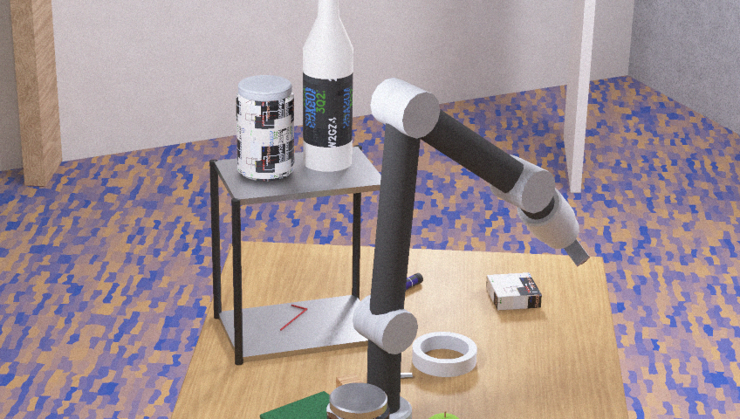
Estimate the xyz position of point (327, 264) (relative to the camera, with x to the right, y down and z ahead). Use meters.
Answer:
(-0.074, 0.097, 2.719)

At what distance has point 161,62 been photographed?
5051 millimetres

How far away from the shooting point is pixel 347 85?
92.50 inches

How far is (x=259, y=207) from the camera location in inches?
186.06

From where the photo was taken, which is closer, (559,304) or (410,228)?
(410,228)

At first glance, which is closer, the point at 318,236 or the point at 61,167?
the point at 318,236

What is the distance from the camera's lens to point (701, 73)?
5.50 m

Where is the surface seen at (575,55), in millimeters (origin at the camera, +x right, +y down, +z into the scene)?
(647, -485, 4897)

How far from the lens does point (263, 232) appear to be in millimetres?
4560

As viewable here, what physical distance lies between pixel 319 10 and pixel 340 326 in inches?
20.33

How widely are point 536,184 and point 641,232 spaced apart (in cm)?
253.2

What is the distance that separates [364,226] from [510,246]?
1.452 ft

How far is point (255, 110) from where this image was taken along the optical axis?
2302 mm

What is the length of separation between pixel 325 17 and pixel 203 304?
1942 millimetres

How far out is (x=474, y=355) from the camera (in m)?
2.39

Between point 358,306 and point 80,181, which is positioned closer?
point 358,306

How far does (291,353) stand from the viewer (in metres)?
2.42

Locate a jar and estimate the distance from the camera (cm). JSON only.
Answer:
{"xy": [264, 127], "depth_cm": 231.1}
